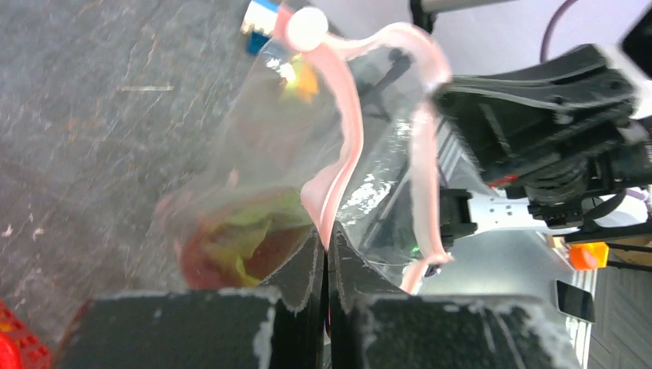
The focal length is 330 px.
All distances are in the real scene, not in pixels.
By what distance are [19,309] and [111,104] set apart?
10.00 inches

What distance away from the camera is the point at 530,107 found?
20.8cm

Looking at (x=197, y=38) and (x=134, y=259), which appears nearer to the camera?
(x=134, y=259)

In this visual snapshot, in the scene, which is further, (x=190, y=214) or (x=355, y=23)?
(x=355, y=23)

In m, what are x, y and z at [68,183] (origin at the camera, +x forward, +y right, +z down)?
(0.386, -0.308, -0.003)

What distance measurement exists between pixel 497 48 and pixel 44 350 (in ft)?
2.448

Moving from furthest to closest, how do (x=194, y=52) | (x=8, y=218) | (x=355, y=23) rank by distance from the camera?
(x=355, y=23)
(x=194, y=52)
(x=8, y=218)

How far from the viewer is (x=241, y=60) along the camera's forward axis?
1.785ft

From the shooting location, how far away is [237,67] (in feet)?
1.758

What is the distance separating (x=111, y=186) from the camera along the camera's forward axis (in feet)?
1.330

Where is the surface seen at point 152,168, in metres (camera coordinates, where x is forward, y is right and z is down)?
(0.433, -0.234, -0.022)

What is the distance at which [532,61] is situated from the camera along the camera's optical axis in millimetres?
572

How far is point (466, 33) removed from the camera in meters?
0.591

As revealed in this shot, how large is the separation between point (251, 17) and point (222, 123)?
192mm

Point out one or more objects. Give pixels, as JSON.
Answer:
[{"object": "zipper strip", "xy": [339, 181]}, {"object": "food", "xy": [230, 238]}]

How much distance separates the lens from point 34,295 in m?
0.344

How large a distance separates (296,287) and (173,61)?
20.25 inches

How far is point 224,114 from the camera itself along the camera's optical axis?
0.502 m
